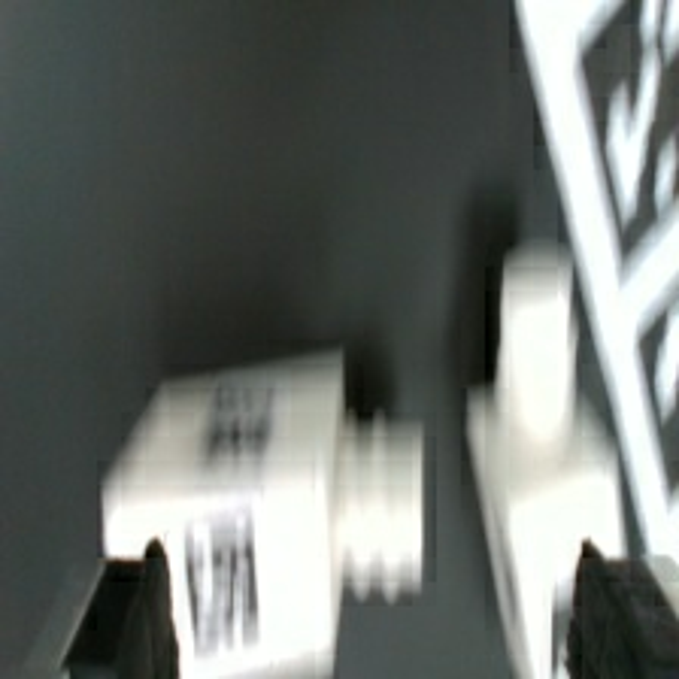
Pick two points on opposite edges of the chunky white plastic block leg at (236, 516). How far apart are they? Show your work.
True size ≈ 9.2 cm
Edge pixels: (104, 516), (419, 516)
Size in pixels = 419 − 104 = 315 px
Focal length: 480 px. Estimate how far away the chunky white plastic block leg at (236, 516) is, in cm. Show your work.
Depth = focal length × true size ÷ size in pixels = 480 × 9.2 ÷ 315 = 14.0 cm
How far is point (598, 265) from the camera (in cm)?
17.3
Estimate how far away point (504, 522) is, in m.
0.16
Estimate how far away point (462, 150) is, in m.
0.16
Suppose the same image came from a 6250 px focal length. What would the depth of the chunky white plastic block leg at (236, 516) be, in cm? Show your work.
Depth = focal length × true size ÷ size in pixels = 6250 × 9.2 ÷ 315 = 182.5 cm
